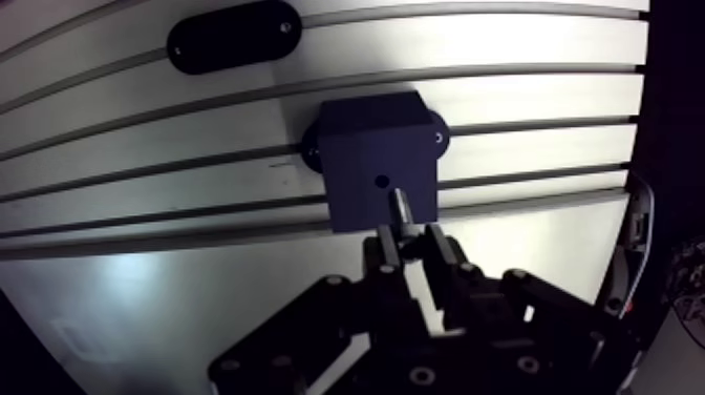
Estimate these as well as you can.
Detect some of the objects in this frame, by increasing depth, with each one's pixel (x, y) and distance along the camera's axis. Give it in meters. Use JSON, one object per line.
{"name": "dark blue box", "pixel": [369, 147], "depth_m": 0.249}
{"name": "black oval plate", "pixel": [255, 32], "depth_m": 0.265}
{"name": "black oval plate", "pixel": [308, 150], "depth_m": 0.317}

